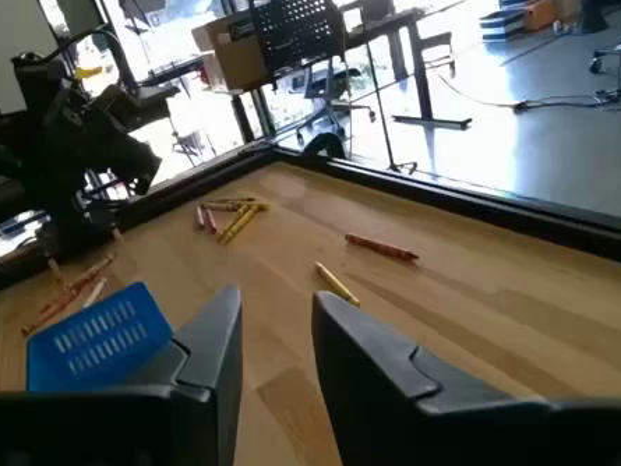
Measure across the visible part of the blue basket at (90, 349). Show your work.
Real size ≈ 12.1 cm
Edges: (26, 383), (161, 313)
Apparent size = √((161 - 26)² + (383 - 313)²) = 152 px
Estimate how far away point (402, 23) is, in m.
2.541
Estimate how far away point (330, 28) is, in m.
2.436
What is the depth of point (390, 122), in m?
3.628
